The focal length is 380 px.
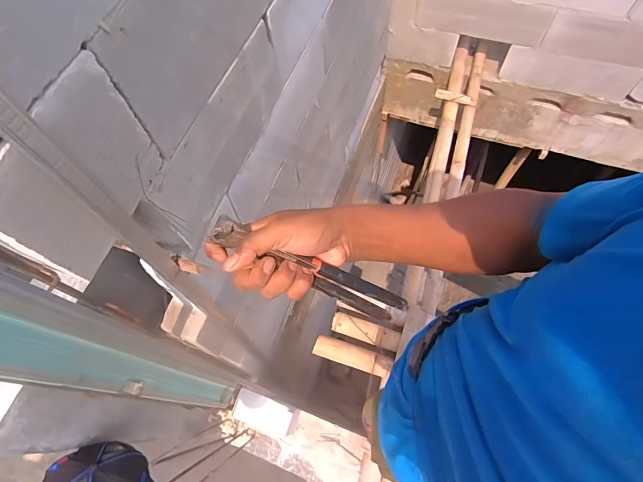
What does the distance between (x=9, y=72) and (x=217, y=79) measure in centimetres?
35.6

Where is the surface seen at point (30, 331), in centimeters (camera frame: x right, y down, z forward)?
(-25.6, 8.0, 33.6)

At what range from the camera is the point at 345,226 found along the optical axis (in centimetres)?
40.5

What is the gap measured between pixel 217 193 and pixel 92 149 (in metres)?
0.328

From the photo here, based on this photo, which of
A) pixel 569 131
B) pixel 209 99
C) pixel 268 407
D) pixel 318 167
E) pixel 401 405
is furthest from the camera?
pixel 569 131

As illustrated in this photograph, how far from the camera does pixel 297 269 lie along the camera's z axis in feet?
1.317

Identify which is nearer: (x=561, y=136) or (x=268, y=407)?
(x=268, y=407)

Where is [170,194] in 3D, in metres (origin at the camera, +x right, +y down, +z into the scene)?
(-0.246, -0.075, 0.621)

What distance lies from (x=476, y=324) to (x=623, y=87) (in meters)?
2.159

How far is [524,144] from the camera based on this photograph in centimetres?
255.0

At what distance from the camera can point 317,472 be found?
1.699 m

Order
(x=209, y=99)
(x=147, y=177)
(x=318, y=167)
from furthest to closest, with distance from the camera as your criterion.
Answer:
(x=318, y=167) > (x=209, y=99) > (x=147, y=177)

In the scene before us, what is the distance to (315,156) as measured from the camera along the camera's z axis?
4.787 feet

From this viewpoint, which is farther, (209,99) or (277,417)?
(277,417)

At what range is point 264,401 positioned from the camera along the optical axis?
1.365m

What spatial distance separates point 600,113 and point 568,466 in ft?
8.096

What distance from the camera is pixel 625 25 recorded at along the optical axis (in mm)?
1661

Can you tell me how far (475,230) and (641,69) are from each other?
206.1 centimetres

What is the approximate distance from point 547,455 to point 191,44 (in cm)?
64.0

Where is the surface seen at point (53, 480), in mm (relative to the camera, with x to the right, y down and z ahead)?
(-514, 460, 732)

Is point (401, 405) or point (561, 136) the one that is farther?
point (561, 136)

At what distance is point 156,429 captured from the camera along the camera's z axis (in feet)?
3.746

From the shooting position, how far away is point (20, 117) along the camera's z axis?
34.9 centimetres
